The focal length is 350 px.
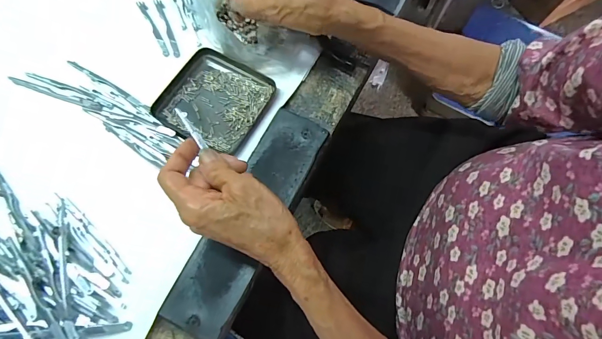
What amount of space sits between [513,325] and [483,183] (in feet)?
0.384

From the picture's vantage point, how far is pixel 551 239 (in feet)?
0.726

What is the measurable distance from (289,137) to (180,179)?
0.124 meters

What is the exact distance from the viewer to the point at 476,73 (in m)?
0.335

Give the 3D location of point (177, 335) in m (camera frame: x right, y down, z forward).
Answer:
(-0.102, 0.137, 0.286)

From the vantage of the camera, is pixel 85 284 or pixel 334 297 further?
pixel 85 284

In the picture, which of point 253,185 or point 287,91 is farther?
point 287,91

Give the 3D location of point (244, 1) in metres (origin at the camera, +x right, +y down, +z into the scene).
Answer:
(-0.050, -0.149, 0.308)

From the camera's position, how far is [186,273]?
0.962ft

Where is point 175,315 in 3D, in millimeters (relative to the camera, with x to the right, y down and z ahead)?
(-103, 119, 283)

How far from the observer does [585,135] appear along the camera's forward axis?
0.977 feet

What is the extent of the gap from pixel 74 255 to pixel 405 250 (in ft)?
1.027

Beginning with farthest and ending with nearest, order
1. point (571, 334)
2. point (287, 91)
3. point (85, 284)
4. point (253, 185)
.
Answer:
point (287, 91)
point (85, 284)
point (253, 185)
point (571, 334)

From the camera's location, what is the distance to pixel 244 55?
0.351 metres

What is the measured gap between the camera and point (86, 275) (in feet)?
0.959

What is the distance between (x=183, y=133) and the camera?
1.118 feet

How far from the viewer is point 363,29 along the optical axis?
31.9cm

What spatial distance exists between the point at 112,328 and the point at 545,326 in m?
0.305

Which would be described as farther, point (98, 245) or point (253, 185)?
point (98, 245)

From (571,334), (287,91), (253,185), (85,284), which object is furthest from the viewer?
(287,91)

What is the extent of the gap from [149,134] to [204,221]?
14.9 centimetres

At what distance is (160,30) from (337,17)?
0.677 feet

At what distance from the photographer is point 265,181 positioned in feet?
1.056
